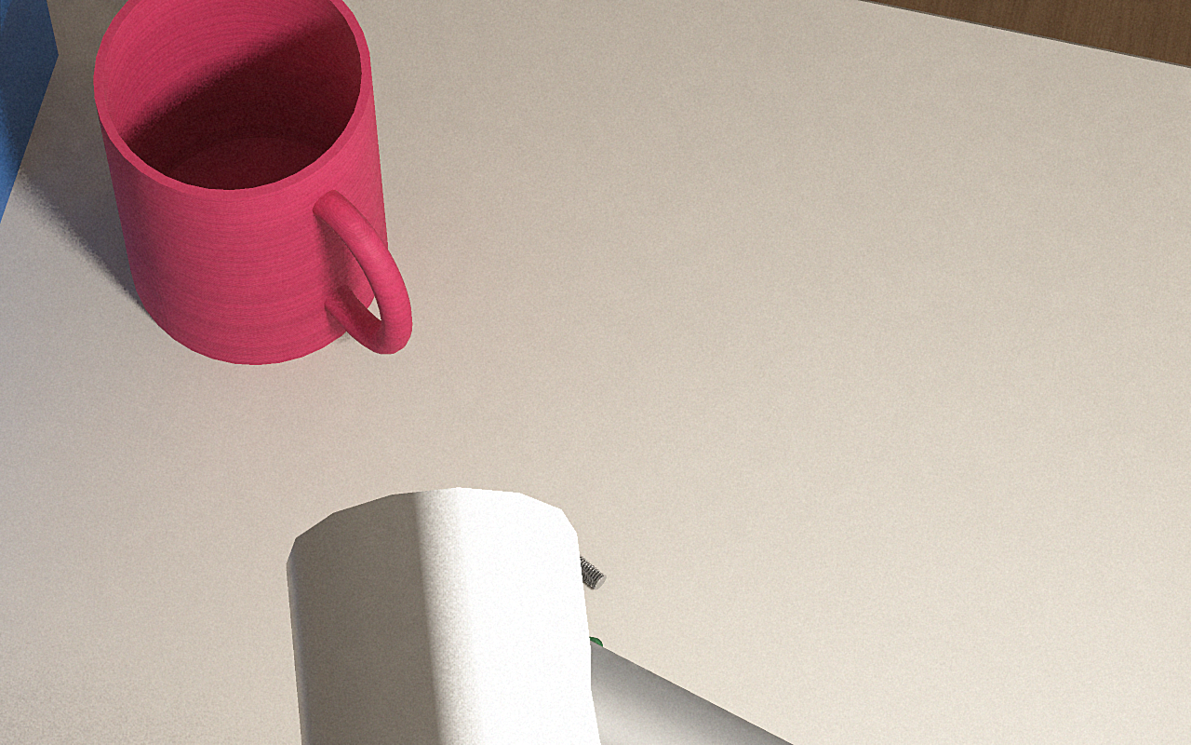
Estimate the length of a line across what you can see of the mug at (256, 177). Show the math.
Actual size ~ 8.2 cm
Opposite edges: (117, 200), (378, 157)
Size in the image = sqrt((378 - 117)**2 + (200 - 157)**2) = 265 px
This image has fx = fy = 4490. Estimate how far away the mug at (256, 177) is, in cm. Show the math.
Depth = focal length * actual size / size in the image = 4490 * 8.2 / 265 = 138.9 cm
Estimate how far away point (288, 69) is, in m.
1.441
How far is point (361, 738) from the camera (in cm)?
99.8
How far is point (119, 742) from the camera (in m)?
1.398
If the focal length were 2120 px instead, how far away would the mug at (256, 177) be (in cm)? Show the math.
Depth = focal length * actual size / size in the image = 2120 * 8.2 / 265 = 65.6 cm
